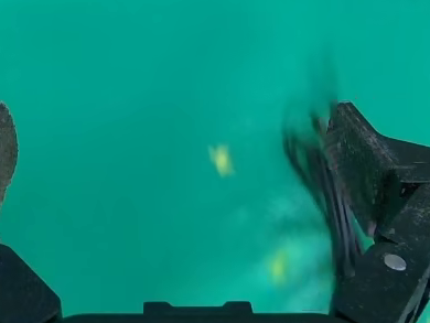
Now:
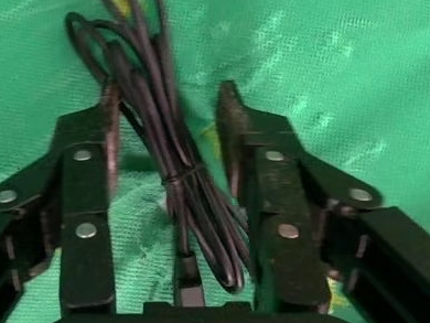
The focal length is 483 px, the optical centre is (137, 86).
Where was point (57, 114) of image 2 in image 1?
[276, 188]
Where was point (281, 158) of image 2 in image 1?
on the gripper
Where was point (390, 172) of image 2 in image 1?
out of view
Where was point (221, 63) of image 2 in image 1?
hidden
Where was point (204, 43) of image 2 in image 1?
hidden
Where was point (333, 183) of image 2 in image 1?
on the gripper
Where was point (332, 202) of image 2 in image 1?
on the gripper
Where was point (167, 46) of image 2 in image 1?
hidden
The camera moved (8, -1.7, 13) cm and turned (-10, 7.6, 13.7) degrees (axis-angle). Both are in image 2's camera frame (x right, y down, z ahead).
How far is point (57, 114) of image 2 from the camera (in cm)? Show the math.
Match in image 1: (276, 188)
Lens distortion: small
With the camera's turn undone = (276, 188) rotated by (10, -7.6, -13.7) degrees = (217, 75)
Parallax in x = 217 - 57 = 160 px
Pixels from centre = 217 - 137 = 80 px
Depth = (focal length × move right - pixels from centre × move ahead) / parallax = (483 × 8 - 80 × 13) / 160 = (3864 - 1040) / 160 = 2824 / 160 = 17.6 cm
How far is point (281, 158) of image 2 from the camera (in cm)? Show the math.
Match in image 1: it moves with the camera, so can't triangulate
Depth by eye ≈ 10.4 cm
